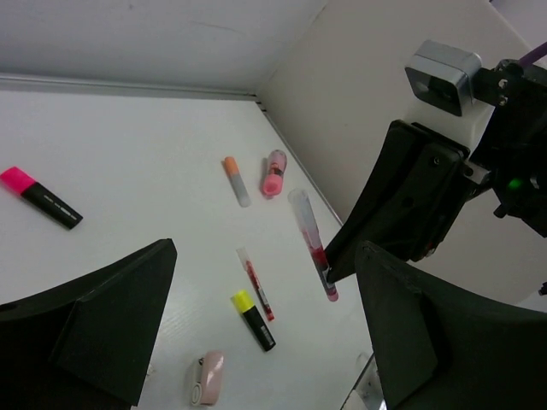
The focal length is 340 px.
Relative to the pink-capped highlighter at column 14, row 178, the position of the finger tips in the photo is lower.
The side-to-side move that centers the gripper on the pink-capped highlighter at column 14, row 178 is 32.5cm left.
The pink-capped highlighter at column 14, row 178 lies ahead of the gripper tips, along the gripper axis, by 21.8cm.
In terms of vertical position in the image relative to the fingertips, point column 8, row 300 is further down.
